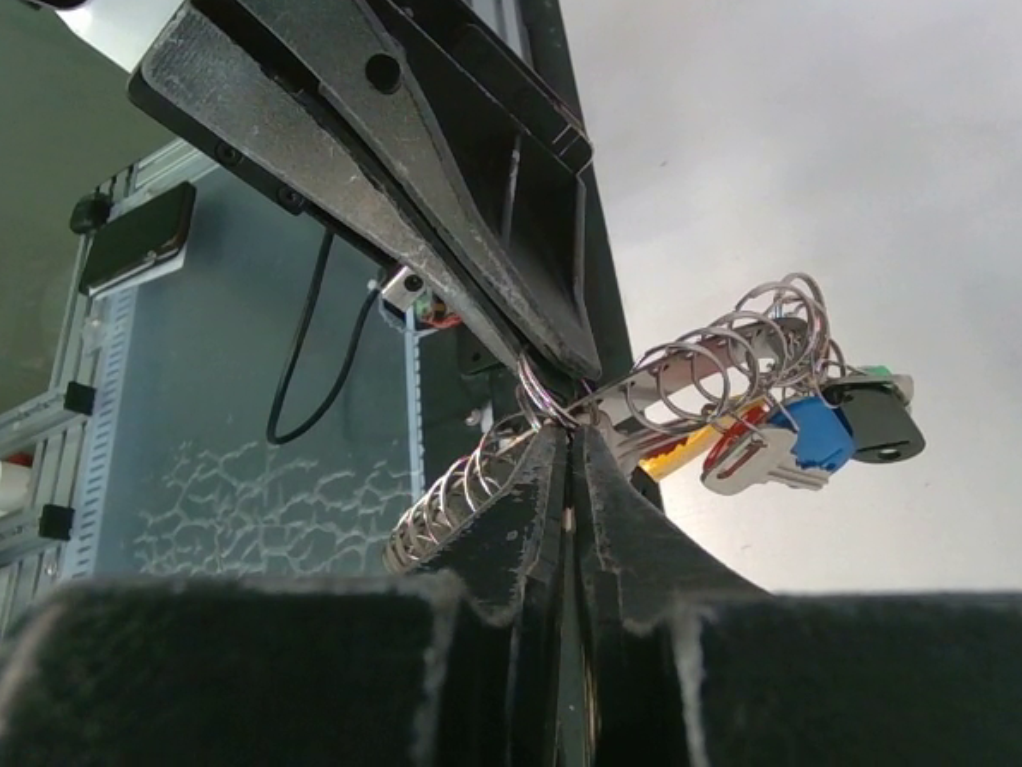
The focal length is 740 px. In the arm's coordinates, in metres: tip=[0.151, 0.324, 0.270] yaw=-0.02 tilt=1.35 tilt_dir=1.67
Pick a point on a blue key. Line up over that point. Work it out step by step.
Blue key: at (825, 441)
Where the gripper would land: (823, 585)
Gap right in the picture ≈ 0.041 m
Gap up in the picture ≈ 0.011 m
Picture right, in the arm's axes = (cos(yaw), sin(yaw)) = (cos(-0.02), sin(-0.02)) = (1.000, -0.020)
Picture up, in the arm's axes = (-sin(yaw), cos(yaw)) = (0.020, 1.000)
Move = gap right * picture right + gap up * picture up = 0.041 * (1.000, -0.020) + 0.011 * (0.020, 1.000) = (0.041, 0.010) m
Target = tip + move = (0.151, 0.324) + (0.041, 0.010) = (0.192, 0.334) m
Length of the move = sqrt(0.041^2 + 0.010^2) = 0.042 m
Lined up before moving (within 0.02 m)? 0.042 >= 0.02, so no
